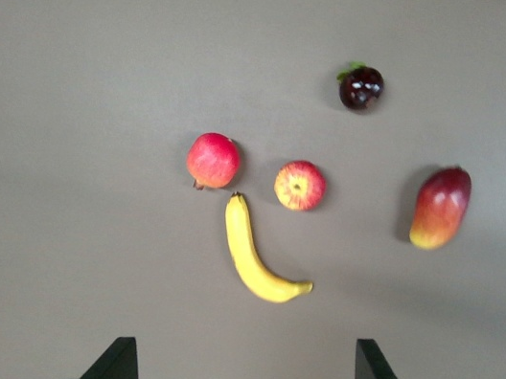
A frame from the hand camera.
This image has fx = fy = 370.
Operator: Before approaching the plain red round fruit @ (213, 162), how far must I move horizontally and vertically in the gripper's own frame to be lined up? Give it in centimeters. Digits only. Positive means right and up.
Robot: [-6.9, 10.9]
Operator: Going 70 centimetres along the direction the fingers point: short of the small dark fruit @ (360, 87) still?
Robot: No
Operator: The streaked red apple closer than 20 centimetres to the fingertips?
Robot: No
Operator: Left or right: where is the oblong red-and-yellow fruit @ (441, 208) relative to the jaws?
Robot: right
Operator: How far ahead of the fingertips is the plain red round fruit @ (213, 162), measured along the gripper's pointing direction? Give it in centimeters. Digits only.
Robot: 36.8
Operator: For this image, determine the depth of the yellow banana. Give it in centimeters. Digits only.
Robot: 57.2
